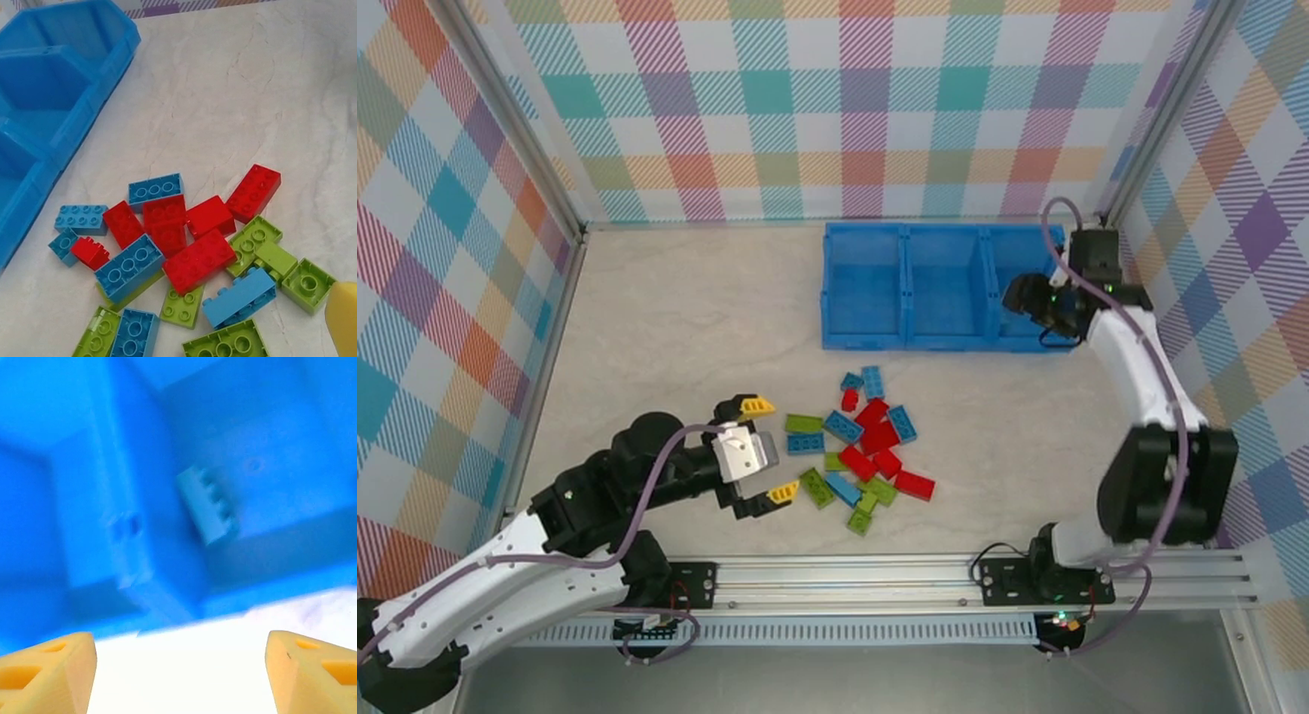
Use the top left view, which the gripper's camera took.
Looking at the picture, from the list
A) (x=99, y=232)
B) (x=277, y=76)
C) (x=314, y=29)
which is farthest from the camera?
(x=314, y=29)

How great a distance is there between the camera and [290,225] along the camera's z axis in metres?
0.352

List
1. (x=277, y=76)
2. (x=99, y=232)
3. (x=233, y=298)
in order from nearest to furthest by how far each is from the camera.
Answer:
1. (x=233, y=298)
2. (x=99, y=232)
3. (x=277, y=76)

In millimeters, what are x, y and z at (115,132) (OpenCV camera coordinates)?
(-95, -69, 507)

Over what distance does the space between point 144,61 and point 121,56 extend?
0.188 ft

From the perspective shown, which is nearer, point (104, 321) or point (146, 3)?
point (104, 321)

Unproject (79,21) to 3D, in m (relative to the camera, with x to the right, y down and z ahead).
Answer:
(-0.183, -0.290, 0.607)

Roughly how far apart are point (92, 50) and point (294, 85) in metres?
0.390

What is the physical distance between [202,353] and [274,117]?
11.69 inches

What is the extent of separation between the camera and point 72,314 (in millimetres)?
347

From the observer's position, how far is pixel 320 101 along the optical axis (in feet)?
1.465

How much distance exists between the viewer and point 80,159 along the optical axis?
492mm

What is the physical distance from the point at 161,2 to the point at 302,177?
1.916ft

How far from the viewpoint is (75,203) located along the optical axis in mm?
441

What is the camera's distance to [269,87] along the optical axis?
1.592 feet

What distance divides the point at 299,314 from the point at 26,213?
317 mm

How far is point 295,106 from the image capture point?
45.1 cm

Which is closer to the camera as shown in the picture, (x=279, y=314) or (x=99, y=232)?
(x=279, y=314)

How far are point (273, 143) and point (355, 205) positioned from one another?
11.8 centimetres

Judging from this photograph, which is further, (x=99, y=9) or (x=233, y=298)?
(x=99, y=9)

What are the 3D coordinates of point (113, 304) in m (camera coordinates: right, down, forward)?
(-0.062, 0.121, 0.324)

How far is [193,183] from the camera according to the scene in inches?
16.29

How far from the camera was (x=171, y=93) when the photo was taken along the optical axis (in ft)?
1.747
